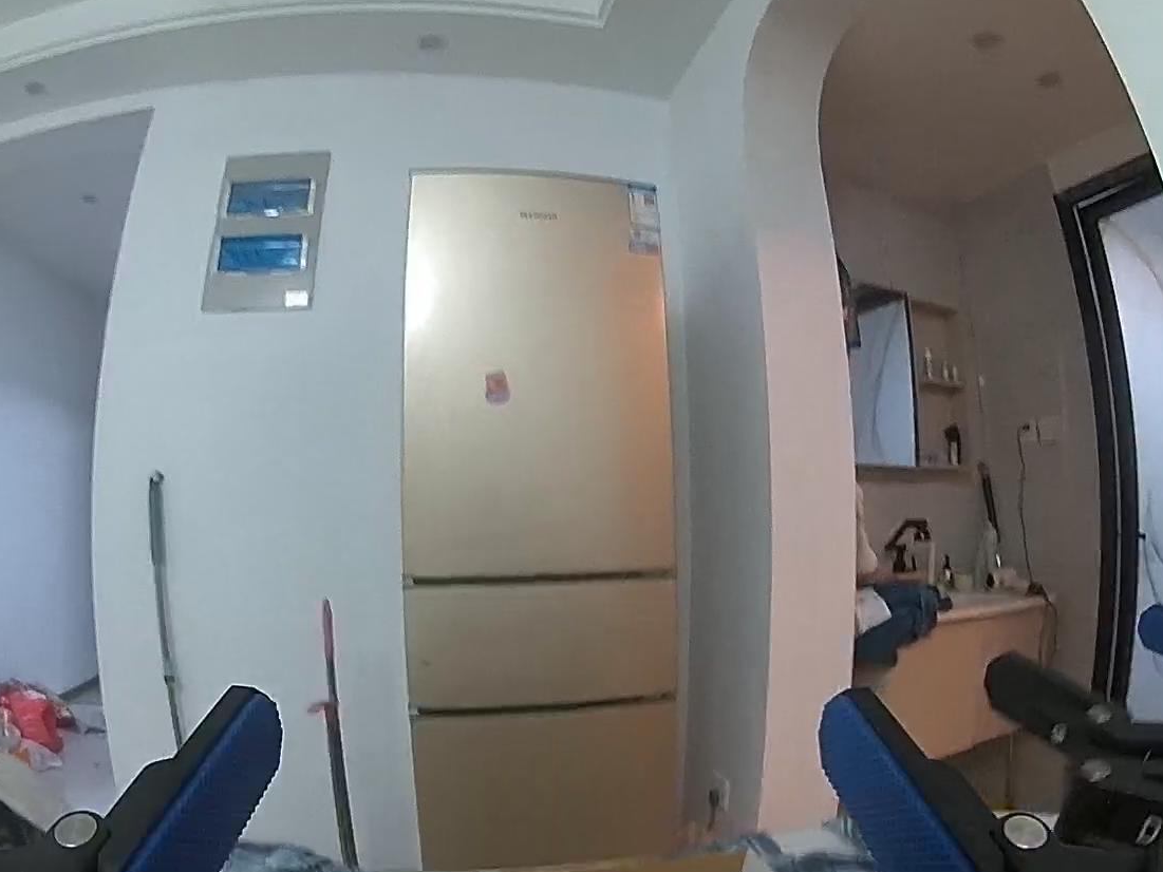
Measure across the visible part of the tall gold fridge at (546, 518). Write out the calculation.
Physical span ≈ 50.9 cm
Edge pixels: (403, 522), (673, 515)
Apparent span = √((673 - 403)² + (522 - 515)²) = 270 px
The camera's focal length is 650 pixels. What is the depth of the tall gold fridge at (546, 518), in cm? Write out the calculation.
Distance = focal length · physical span / apparent span = 650 · 50.9 / 270 = 122.5 cm
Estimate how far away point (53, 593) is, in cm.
264.9
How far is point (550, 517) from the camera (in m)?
1.198
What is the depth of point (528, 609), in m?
1.183
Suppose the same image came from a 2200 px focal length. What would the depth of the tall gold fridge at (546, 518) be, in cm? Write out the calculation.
Distance = focal length · physical span / apparent span = 2200 · 50.9 / 270 = 414.7 cm
